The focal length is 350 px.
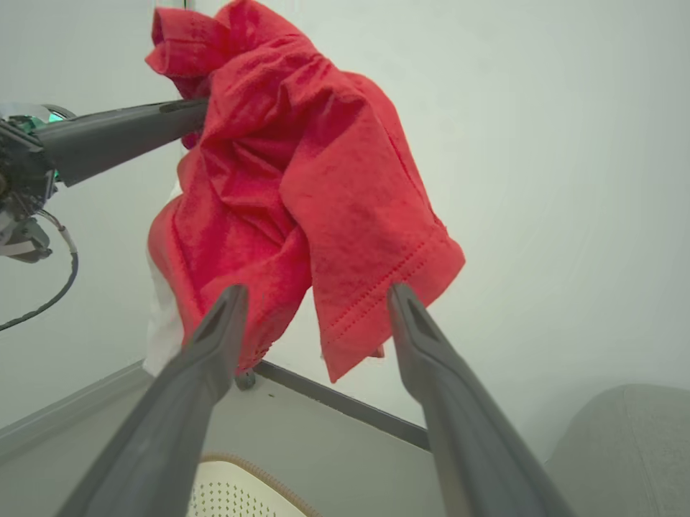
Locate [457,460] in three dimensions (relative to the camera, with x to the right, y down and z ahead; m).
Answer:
(0.020, 0.036, 0.060)

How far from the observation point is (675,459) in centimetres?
33.0

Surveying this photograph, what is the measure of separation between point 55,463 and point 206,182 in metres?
0.830

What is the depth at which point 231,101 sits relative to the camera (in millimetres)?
146

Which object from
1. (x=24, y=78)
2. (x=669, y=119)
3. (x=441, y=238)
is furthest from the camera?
(x=24, y=78)

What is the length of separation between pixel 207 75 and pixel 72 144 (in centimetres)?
6.7

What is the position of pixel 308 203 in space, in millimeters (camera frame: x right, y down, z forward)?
(-15, -22, 141)

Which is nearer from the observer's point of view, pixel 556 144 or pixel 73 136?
pixel 73 136

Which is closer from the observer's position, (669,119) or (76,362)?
(669,119)

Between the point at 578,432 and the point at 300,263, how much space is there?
1.714 feet

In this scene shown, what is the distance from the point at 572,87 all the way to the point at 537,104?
46 mm

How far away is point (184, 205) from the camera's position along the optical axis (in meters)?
0.162

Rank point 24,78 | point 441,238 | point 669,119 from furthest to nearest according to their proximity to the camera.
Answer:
point 24,78 → point 669,119 → point 441,238

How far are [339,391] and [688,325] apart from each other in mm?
641

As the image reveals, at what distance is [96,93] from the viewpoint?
689 mm

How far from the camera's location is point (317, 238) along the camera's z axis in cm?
13.8

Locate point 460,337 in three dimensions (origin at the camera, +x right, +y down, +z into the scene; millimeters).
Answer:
(216, 148, 654)

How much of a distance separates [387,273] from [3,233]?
165 mm

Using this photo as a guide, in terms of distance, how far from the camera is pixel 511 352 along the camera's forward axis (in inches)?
24.28

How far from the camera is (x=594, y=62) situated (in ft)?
1.571

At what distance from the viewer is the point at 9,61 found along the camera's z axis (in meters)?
0.563

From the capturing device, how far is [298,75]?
0.141m

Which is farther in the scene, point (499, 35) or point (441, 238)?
point (499, 35)
